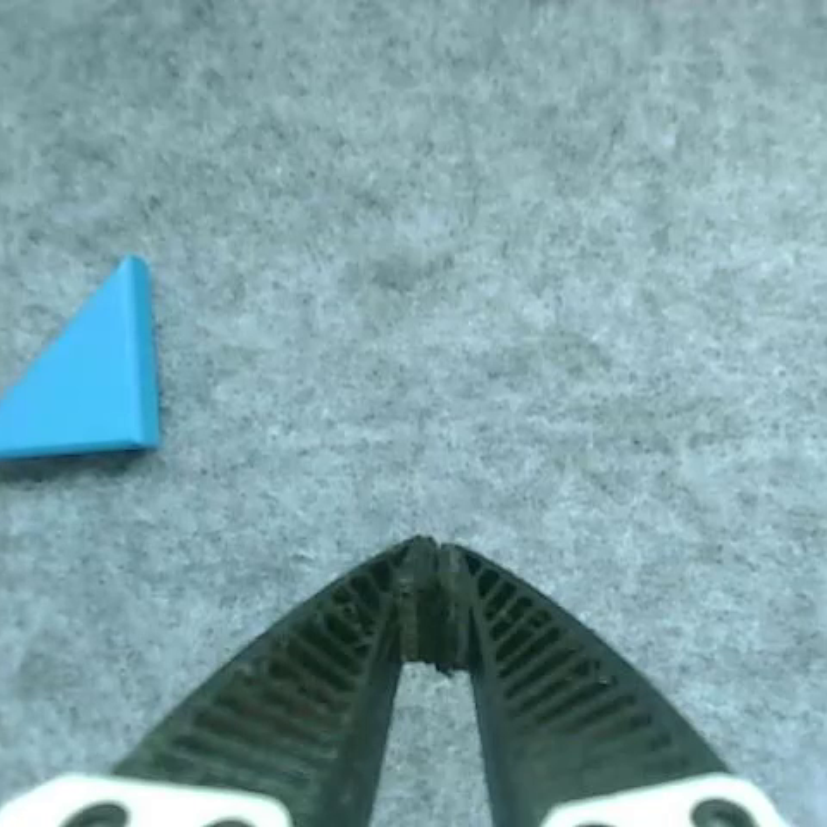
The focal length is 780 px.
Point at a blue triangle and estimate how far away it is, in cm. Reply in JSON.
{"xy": [87, 397], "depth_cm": 13.7}
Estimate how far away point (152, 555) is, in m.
0.143
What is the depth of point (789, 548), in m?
0.144
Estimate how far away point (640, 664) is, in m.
0.143
